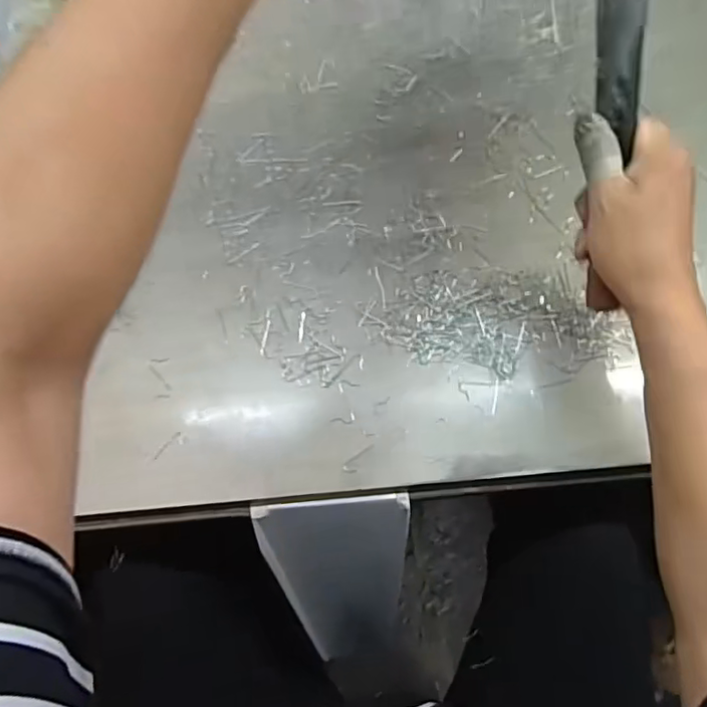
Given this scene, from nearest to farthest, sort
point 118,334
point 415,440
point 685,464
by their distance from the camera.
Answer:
point 685,464
point 415,440
point 118,334

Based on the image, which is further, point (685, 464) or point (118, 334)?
point (118, 334)

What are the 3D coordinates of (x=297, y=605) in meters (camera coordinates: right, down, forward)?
(-0.045, 0.206, 0.480)

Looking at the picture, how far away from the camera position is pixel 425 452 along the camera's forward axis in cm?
44.4

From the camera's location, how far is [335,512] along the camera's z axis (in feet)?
1.506

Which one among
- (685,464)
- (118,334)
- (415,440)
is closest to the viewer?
(685,464)

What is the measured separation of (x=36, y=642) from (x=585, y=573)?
421mm

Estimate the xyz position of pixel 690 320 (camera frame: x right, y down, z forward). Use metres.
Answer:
(0.194, -0.018, 0.339)

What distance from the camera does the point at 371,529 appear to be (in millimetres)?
458

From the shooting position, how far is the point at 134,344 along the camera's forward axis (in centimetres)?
50.8

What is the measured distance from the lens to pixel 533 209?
1.677ft

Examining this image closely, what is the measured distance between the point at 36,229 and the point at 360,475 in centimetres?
28.2

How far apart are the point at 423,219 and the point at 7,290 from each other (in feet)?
1.180

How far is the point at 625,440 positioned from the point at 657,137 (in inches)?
7.93

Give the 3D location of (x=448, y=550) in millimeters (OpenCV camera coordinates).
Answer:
(186, 387, 1135)

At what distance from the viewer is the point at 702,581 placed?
1.062 feet

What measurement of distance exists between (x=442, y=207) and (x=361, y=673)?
0.905 m

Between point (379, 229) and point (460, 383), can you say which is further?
point (379, 229)

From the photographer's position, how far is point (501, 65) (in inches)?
22.65

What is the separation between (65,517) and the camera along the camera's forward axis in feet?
0.783

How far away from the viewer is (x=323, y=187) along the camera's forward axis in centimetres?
54.9

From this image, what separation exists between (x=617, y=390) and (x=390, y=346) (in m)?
0.175

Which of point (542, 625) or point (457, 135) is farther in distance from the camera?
point (457, 135)
